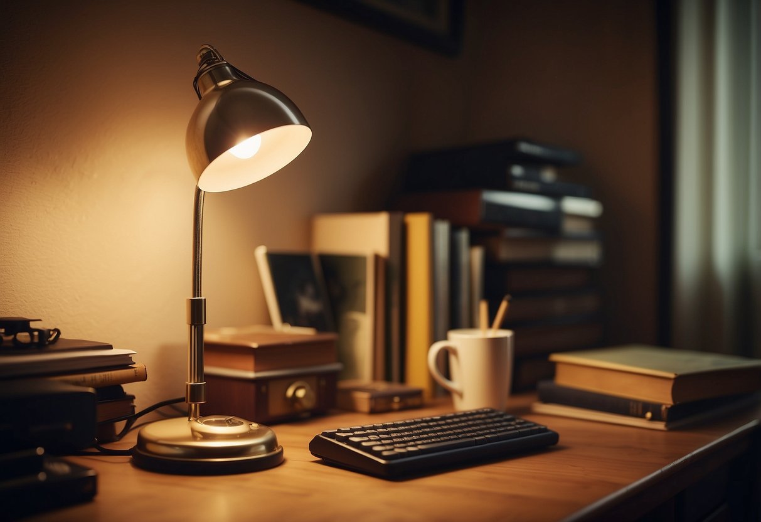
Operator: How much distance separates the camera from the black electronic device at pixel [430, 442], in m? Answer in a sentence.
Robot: The camera is 1.06 m from the black electronic device at pixel [430, 442].
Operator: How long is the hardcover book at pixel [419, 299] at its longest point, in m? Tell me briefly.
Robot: Probably 0.24 m.
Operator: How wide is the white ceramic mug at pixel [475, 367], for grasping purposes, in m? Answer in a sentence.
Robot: I'd say 0.10 m.
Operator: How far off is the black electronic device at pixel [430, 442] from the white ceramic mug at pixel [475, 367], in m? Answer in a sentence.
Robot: They're about 0.25 m apart.
